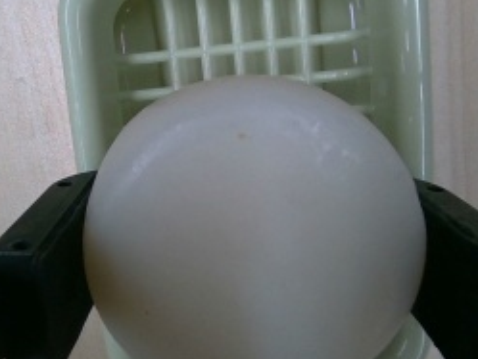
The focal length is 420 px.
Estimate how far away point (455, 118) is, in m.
0.130
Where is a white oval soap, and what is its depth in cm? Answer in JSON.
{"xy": [254, 244], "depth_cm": 7.0}
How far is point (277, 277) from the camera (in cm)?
7.0
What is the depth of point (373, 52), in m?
0.100
